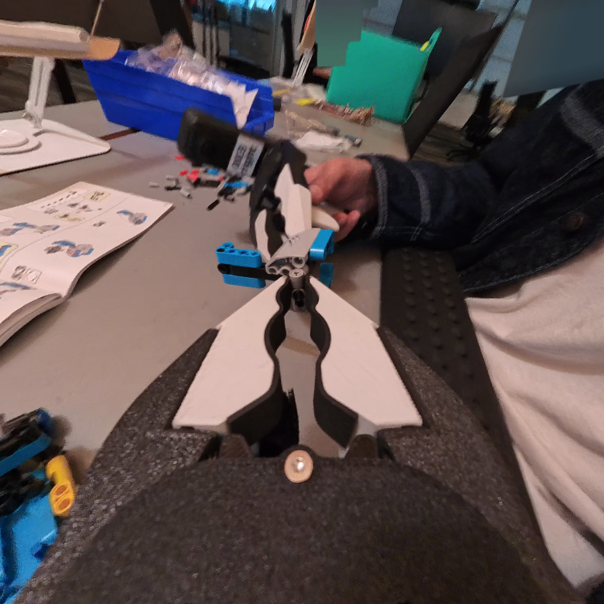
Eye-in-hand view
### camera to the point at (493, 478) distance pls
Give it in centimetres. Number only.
5.4

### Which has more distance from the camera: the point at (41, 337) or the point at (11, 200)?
point at (11, 200)

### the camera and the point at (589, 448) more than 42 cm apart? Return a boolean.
false

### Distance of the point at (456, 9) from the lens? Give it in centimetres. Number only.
413.6

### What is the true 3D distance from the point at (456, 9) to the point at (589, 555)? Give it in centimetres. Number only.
675.0

